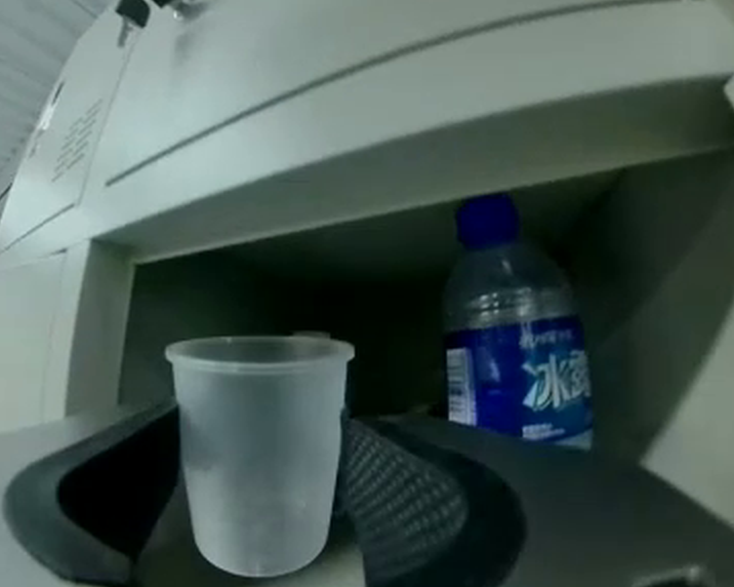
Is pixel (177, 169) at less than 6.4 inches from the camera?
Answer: Yes.
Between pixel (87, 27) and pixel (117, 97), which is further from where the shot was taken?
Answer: I'd go with pixel (87, 27).
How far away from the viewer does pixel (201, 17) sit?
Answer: About 4.7 inches from the camera.
